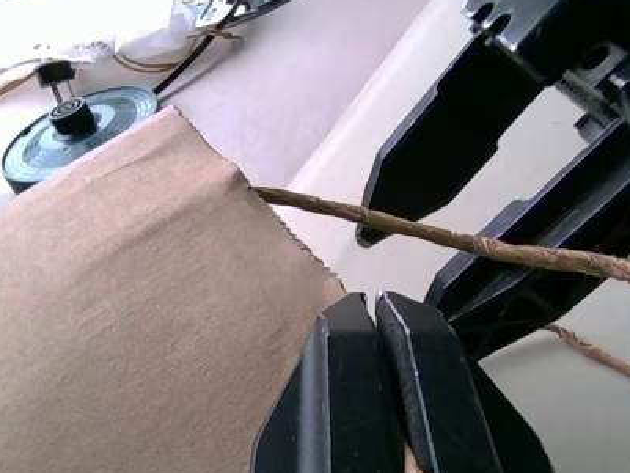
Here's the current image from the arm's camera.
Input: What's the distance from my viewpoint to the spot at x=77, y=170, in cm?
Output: roughly 18.2 cm
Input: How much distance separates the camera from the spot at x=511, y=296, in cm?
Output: roughly 13.2 cm
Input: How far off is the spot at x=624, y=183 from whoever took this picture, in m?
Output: roughly 0.123 m
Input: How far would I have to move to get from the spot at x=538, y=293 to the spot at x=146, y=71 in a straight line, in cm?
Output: roughly 44.9 cm
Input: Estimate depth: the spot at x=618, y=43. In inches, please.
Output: roughly 5.0 in
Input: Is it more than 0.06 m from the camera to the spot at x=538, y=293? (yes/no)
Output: yes
